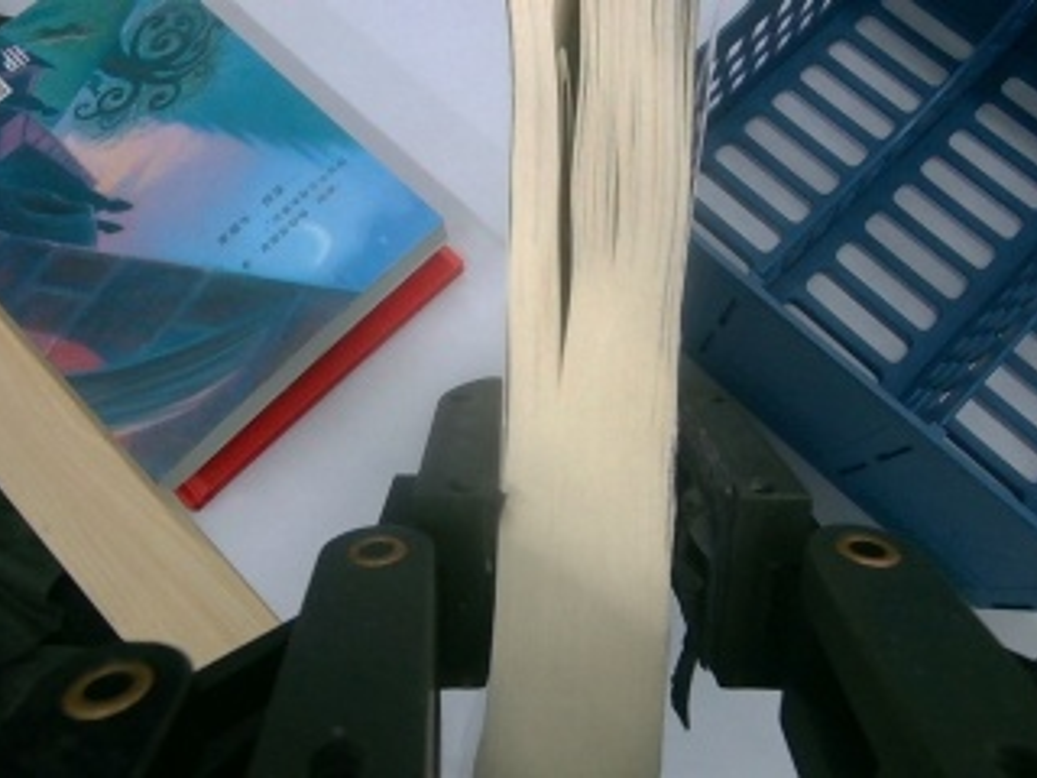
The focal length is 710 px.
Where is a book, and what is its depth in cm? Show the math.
Pixel: (179, 222)
Endpoints: (24, 327), (291, 86)
Span in the image = √((291 − 24)² + (327 − 86)²) = 360 px
Real span ≈ 16.4 cm
Distance = focal length × real span ÷ span in the image = 710 × 16.4 ÷ 360 = 32.3 cm
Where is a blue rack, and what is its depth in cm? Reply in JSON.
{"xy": [941, 316], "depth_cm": 34.6}
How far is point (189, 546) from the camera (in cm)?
34.2
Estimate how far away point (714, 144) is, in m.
0.37
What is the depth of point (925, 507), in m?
0.28
